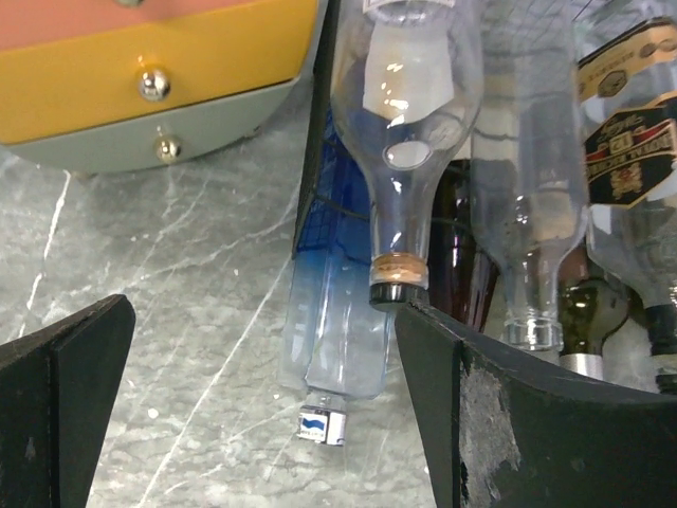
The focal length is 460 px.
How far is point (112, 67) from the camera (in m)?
0.27
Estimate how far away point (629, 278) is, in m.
0.28
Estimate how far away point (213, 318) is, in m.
0.38
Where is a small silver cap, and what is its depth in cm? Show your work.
Pixel: (321, 422)
Endpoints: (298, 421), (345, 430)
Apparent size = √((345 - 298)² + (430 - 421)²) = 48 px
Actual size ≈ 3.2 cm
Depth = focal length × actual size / apparent size = 460 × 3.2 / 48 = 30.7 cm
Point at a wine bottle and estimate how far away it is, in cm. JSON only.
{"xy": [647, 87], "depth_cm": 28.5}
